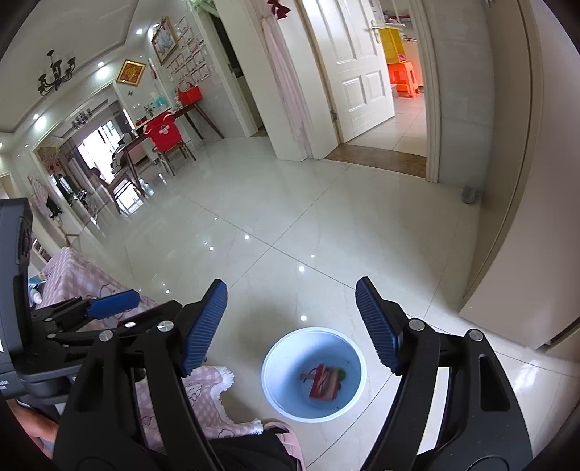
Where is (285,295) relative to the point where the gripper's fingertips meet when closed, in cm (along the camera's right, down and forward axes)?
(-3.0, 25.6, 74.5)

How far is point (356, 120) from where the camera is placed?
1640 millimetres

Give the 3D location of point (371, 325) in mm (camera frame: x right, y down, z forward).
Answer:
(34, 44, 85)

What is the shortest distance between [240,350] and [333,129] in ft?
5.123

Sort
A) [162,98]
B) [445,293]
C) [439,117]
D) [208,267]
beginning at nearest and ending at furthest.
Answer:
[445,293] < [439,117] < [208,267] < [162,98]

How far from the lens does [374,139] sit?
1615mm

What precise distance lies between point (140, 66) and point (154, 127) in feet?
7.781

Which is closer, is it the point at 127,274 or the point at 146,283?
the point at 146,283

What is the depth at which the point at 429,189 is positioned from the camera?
3.415 feet

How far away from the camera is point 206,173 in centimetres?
213.9

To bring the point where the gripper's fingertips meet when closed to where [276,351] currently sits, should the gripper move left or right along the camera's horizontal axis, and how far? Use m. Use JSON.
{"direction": "left", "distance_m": 0.039}

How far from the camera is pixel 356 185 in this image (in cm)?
125.0

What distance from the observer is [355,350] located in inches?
16.45

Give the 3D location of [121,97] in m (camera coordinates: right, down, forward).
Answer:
(-3.240, -2.397, 2.790)

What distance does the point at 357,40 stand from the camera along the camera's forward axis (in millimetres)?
1281

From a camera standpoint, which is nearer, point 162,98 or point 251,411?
point 251,411

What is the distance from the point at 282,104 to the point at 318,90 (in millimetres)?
277

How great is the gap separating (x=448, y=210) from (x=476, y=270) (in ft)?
1.440

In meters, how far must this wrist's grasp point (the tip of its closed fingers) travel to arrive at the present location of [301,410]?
0.553

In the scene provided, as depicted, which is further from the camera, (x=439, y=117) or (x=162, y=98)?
(x=162, y=98)

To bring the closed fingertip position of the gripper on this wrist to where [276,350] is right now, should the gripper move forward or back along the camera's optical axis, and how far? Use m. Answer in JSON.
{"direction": "forward", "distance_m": 0.347}

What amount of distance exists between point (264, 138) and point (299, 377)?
2282mm

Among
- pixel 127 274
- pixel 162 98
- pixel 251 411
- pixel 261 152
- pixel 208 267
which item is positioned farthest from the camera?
pixel 162 98

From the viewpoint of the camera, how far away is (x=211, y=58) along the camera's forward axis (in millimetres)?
1915

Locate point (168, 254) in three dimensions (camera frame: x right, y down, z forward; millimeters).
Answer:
(-837, 207, 1335)

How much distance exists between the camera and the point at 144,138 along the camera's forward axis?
7.470 feet

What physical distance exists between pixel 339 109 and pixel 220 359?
1.709 metres
